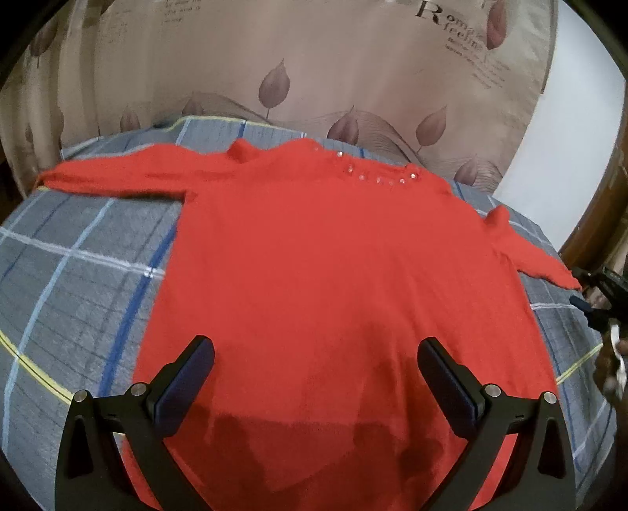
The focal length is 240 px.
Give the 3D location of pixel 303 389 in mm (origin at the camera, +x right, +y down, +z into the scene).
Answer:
(-7, 77, 132)

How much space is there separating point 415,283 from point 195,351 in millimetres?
176

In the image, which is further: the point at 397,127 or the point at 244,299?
the point at 397,127

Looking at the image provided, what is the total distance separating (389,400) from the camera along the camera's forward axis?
13.1cm

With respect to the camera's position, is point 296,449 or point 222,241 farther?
point 222,241

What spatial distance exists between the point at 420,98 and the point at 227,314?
41.5 cm

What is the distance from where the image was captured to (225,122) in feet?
1.197

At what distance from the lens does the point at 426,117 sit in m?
0.329

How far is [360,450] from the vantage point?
10.8 cm

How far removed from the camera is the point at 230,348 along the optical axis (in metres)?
0.140

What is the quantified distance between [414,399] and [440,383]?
0.066m

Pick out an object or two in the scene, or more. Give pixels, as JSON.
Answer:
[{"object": "bed", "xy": [75, 275]}]

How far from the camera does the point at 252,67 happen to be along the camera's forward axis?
0.295m

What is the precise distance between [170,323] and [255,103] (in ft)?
1.251

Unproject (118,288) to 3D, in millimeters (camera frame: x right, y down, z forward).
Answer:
(-154, 21, 142)

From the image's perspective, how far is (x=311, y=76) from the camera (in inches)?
12.30

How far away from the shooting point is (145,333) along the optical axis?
126mm

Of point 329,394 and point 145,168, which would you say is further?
point 145,168
